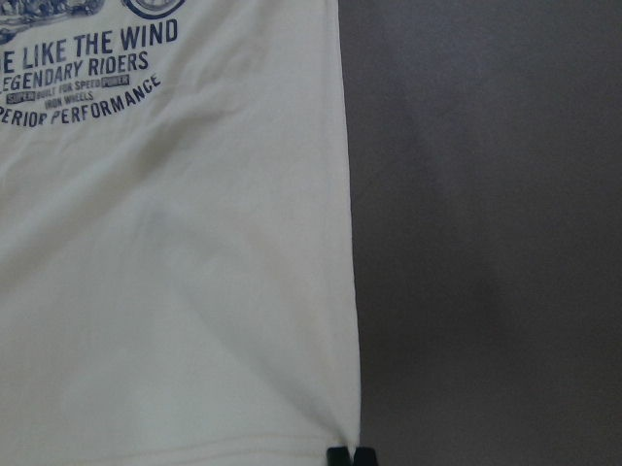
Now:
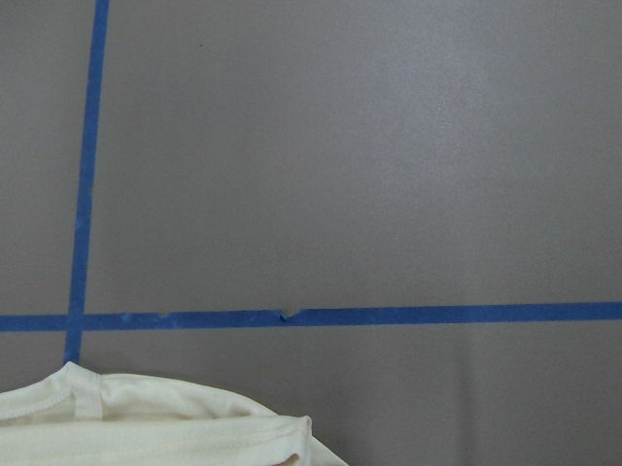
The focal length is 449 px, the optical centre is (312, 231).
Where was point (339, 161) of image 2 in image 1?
out of view
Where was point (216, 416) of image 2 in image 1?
out of view
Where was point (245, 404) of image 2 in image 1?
out of view
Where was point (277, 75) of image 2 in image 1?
out of view
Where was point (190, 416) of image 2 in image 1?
out of view
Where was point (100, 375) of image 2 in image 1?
out of view
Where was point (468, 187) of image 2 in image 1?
out of view
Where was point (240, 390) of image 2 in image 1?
out of view
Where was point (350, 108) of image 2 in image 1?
out of view
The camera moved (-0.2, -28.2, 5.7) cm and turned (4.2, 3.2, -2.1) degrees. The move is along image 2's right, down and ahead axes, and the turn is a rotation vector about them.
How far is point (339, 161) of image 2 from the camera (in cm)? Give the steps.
In image 1: out of view, so can't triangulate
Estimated depth ≈ 28.6 cm
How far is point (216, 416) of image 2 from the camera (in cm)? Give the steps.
In image 1: out of view, so can't triangulate
Estimated depth ≈ 25.5 cm
